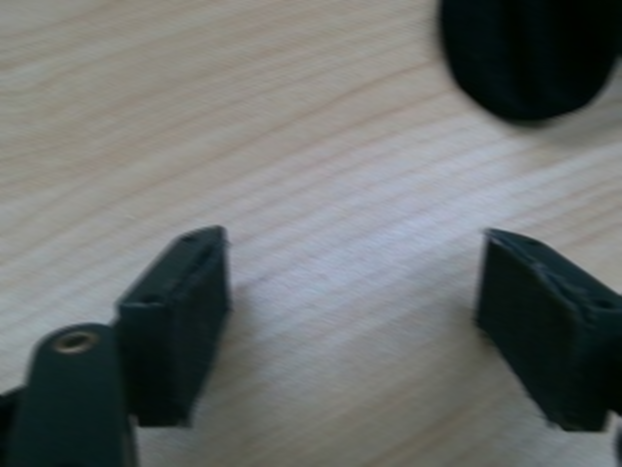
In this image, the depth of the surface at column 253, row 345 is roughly 102 millimetres.
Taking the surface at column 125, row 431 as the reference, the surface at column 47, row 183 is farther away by 78 millimetres.
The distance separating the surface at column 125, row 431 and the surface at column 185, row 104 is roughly 118 millimetres.
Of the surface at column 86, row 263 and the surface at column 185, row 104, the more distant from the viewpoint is the surface at column 185, row 104.
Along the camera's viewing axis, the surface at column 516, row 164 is 130 millimetres out.
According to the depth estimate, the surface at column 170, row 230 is 118 millimetres from the camera.
